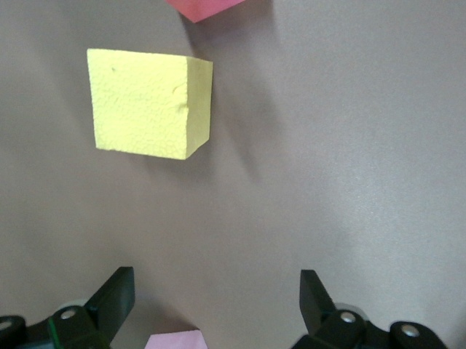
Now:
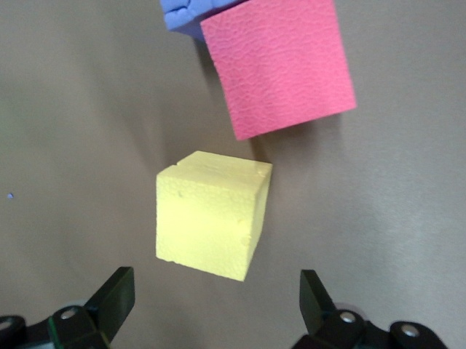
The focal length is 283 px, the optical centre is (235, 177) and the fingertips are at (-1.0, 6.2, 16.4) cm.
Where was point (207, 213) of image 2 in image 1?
[142, 86]
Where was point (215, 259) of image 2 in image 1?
[155, 139]
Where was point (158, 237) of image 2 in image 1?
[96, 123]
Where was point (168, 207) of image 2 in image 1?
[102, 86]
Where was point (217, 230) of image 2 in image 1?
[154, 104]
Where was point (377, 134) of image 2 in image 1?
[308, 19]
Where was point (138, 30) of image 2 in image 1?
out of view
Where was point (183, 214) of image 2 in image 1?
[118, 92]
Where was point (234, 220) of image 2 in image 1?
[168, 90]
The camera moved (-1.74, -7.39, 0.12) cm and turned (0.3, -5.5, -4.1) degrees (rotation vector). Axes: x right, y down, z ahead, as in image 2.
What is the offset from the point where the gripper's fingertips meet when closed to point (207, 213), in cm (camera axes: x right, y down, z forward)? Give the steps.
Match in image 1: (142, 86)
Lens distortion: small
Without the rotation = (142, 86) rotated by (-0.3, 5.5, 4.1) degrees = (178, 85)
Parallax in y = 85 - 213 = -128 px
Pixels from centre = 85 - 177 = -92 px
Depth = (focal length * move down - pixels from centre * move ahead) / parallax = (283 * (-7.39) - (-92) * 0.12) / (-128) = (-2091.37 - (-11.04)) / (-128) = -2080.33 / (-128) = 16.3 cm
Right of the camera = (x - centre x) * depth / focal length = (207 - 235) * 16.3 / 283 = -1.6 cm
Down from the camera = (y - centre y) * depth / focal length = (213 - 177) * 16.3 / 283 = 2.1 cm
From the fingertips = (right, down, depth) - fingertips = (-1.6, 2.1, 16.3) - (-1.0, 6.2, 16.4) = (-0.6, -4.1, -0.1) cm
Is that point where the fingertips would close? no
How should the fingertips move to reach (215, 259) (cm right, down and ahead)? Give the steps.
Match in image 1: (155, 139)
Lens distortion: small
Without the rotation = (155, 139) rotated by (-0.3, 5.5, 4.1) degrees = (186, 137)
Parallax in y = 137 - 259 = -122 px
Pixels from centre = 137 - 177 = -40 px
Depth = (focal length * move down - pixels from centre * move ahead) / parallax = (283 * (-7.39) - (-40) * 0.12) / (-122) = (-2091.37 - (-4.8)) / (-122) = -2086.57 / (-122) = 17.1 cm
Right of the camera = (x - centre x) * depth / focal length = (215 - 235) * 17.1 / 283 = -1.2 cm
Down from the camera = (y - centre y) * depth / focal length = (259 - 177) * 17.1 / 283 = 5.0 cm
From the fingertips = (right, down, depth) - fingertips = (-1.2, 5.0, 17.1) - (-1.0, 6.2, 16.4) = (-0.2, -1.2, 0.7) cm
Is that point where the fingertips would close? maybe
